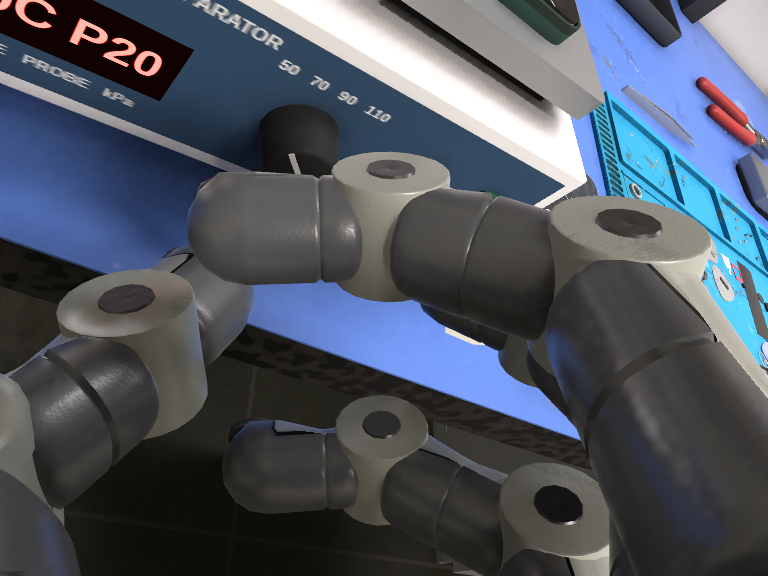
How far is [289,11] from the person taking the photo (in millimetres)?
152

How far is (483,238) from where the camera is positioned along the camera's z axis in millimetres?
97

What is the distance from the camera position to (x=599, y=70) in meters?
0.518

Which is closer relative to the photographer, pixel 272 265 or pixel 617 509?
pixel 617 509

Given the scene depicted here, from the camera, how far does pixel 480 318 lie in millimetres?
103

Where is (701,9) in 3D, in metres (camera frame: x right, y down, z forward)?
(0.413, -0.362, 0.822)

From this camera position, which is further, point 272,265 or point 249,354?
point 249,354

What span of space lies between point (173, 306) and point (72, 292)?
22 millimetres

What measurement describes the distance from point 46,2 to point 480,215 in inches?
4.56

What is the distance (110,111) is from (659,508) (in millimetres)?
171

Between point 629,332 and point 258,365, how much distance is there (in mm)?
172

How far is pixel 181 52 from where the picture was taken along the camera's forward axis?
15.9 centimetres

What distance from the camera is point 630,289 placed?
7.8cm

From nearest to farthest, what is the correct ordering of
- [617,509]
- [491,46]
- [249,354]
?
[617,509]
[491,46]
[249,354]

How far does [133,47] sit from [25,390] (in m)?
0.095

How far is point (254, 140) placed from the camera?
19.1 centimetres

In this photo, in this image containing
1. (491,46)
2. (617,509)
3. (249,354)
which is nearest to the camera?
(617,509)

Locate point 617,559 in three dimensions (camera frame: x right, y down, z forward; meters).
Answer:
(0.033, 0.039, 0.090)

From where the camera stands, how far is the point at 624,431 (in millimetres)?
65

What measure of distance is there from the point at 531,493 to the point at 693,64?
0.773 m

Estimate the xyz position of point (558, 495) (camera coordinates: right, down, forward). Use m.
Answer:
(0.035, 0.041, 0.126)

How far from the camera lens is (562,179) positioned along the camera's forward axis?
21.9cm
